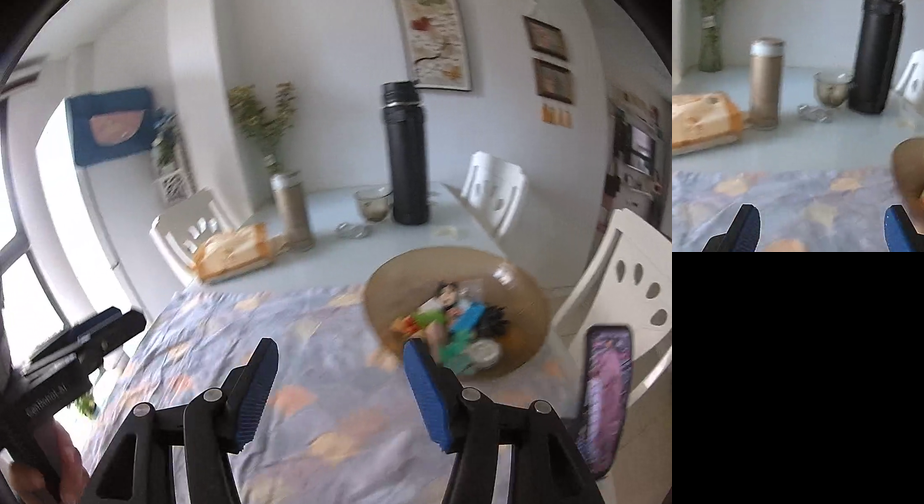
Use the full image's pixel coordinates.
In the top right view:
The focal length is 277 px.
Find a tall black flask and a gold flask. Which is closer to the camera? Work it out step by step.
Tall black flask: at (876, 45), depth ≈ 67.1 cm
Gold flask: at (766, 82), depth ≈ 56.8 cm
Comparison: 56.8 < 67.1
Closer: gold flask
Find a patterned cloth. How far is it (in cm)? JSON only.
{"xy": [778, 243], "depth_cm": 34.4}
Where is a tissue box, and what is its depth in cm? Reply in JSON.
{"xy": [694, 122], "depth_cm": 47.9}
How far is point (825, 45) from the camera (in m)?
1.103
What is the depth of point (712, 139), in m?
0.505
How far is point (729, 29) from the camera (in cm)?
97.4
